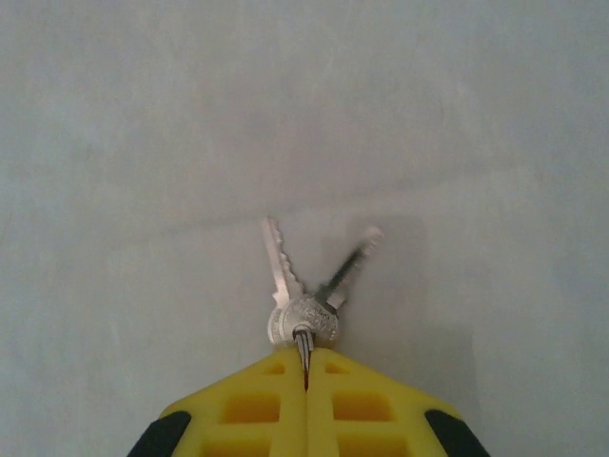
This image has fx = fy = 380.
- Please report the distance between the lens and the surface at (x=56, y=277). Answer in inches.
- 4.7 in
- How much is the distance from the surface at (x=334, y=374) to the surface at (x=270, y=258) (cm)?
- 4.0 cm
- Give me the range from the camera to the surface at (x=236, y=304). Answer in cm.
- 10.7 cm
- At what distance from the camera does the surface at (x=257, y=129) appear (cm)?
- 10.9 cm
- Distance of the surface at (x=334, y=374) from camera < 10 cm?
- yes
